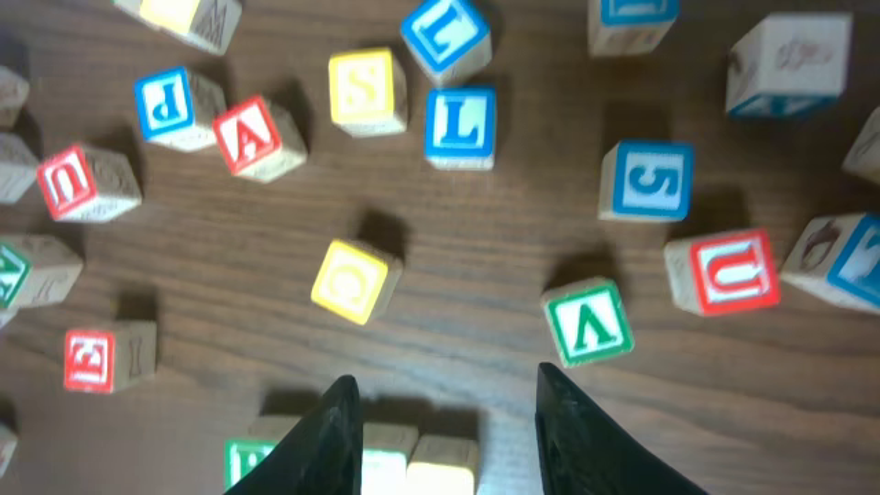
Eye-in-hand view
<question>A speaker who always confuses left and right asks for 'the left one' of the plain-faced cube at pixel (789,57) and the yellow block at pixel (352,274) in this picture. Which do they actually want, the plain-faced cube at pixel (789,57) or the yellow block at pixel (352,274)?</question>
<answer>the plain-faced cube</answer>
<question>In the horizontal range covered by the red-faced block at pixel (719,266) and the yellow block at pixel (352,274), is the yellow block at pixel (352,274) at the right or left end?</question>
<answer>left</answer>
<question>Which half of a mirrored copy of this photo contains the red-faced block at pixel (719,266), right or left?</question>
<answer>left</answer>
